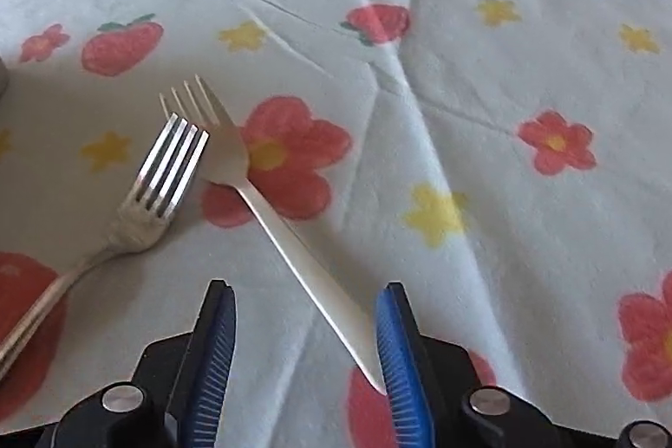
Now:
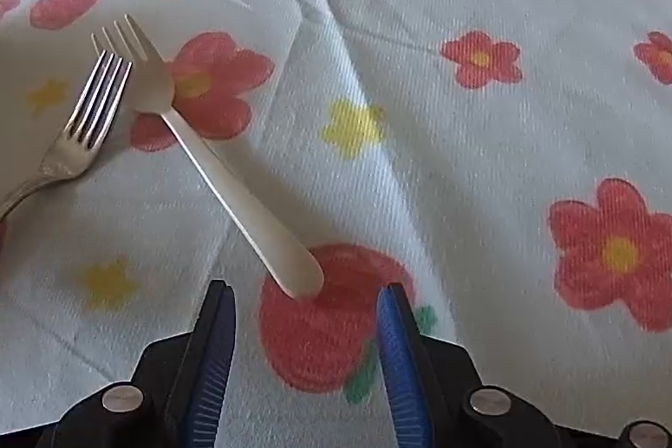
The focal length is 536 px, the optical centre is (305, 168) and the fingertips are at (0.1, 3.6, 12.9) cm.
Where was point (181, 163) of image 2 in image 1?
[260, 242]
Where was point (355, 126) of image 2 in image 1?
[439, 213]
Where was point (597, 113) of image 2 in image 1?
[664, 201]
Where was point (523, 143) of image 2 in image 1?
[597, 234]
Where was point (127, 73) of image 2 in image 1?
[202, 142]
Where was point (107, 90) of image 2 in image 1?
[179, 158]
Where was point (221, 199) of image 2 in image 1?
[305, 286]
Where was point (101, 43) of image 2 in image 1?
[172, 106]
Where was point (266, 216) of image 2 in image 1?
[351, 305]
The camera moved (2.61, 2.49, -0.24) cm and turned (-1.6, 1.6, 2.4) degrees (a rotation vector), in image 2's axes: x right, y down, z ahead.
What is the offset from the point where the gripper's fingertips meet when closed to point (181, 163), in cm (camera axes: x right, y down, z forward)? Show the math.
Match in image 1: (260, 242)
Lens distortion: small
Without the rotation = (260, 242) rotated by (1.6, -1.6, -2.4) degrees = (248, 229)
Shift in x = 248 - 181 = 67 px
Pixels from centre = 248 - 305 = -57 px
Depth = (focal length * move right - pixels from centre * move ahead) / shift = (536 * 2.61 - (-57) * (-0.24)) / 67 = (1398.96 - 13.68) / 67 = 1385.28 / 67 = 20.7 cm
Right of the camera = (x - centre x) * depth / focal length = (181 - 305) * 20.7 / 536 = -4.8 cm
Down from the camera = (y - centre y) * depth / focal length = (163 - 168) * 20.7 / 536 = -0.2 cm
Offset = (right, down, depth) - fingertips = (-4.8, -0.2, 20.7) - (0.1, 3.6, 12.9) = (-4.9, -3.8, 7.8) cm
Would the fingertips close on that exact spot? no
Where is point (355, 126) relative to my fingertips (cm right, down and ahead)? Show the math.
Match in image 1: (439, 213)
Lens distortion: small
Without the rotation = (439, 213) rotated by (1.6, -1.6, -2.4) degrees = (424, 192)
Shift in x = 424 - 355 = 69 px
Pixels from centre = 424 - 305 = 119 px
Depth = (focal length * move right - pixels from centre * move ahead) / shift = (536 * 2.61 - 119 * (-0.24)) / 69 = (1398.96 - (-28.56)) / 69 = 1427.52 / 69 = 20.7 cm
Right of the camera = (x - centre x) * depth / focal length = (355 - 305) * 20.7 / 536 = 1.9 cm
Down from the camera = (y - centre y) * depth / focal length = (126 - 168) * 20.7 / 536 = -1.6 cm
Offset = (right, down, depth) - fingertips = (1.9, -1.6, 20.7) - (0.1, 3.6, 12.9) = (1.8, -5.2, 7.8) cm
Would the fingertips close on that exact spot? no
